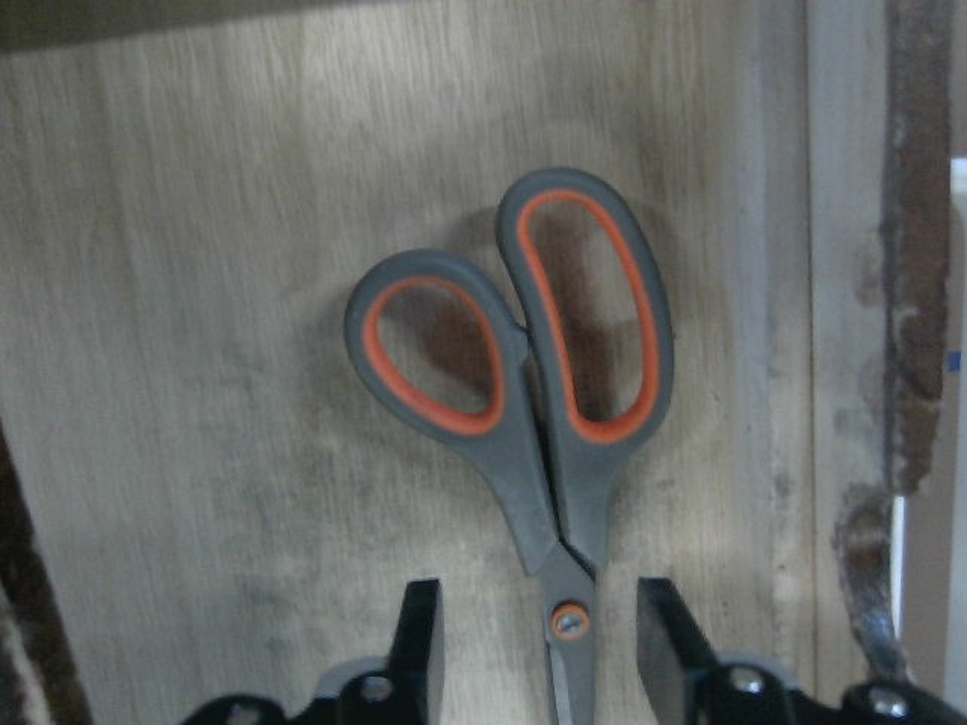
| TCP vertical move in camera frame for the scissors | up |
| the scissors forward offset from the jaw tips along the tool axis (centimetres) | 3 |
